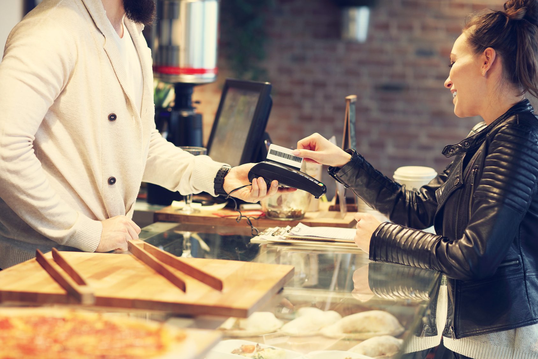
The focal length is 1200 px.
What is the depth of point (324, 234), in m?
2.604
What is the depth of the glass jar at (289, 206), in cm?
281.1
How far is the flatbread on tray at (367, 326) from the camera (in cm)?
215.8
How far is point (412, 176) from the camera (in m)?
2.783
